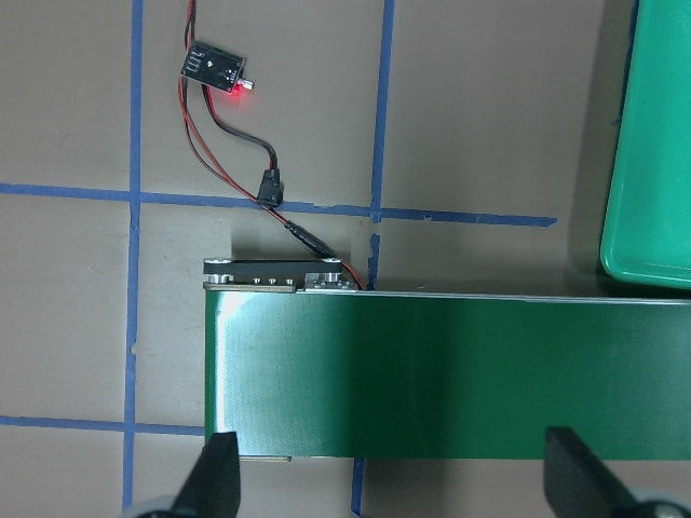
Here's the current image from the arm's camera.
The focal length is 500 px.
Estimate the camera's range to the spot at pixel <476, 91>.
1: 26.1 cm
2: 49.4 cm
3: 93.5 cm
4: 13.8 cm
2: 49.4 cm
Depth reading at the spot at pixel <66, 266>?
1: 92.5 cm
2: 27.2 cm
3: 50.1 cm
3: 50.1 cm
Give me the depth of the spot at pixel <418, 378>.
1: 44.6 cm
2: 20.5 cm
1: 44.6 cm
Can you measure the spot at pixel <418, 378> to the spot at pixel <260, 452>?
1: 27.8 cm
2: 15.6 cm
2: 15.6 cm
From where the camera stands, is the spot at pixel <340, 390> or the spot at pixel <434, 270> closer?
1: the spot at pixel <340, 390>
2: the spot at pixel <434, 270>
1: the spot at pixel <340, 390>
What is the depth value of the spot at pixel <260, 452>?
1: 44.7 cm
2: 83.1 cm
1: 44.7 cm
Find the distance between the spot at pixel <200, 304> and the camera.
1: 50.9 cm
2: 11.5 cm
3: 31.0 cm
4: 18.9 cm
1: 50.9 cm
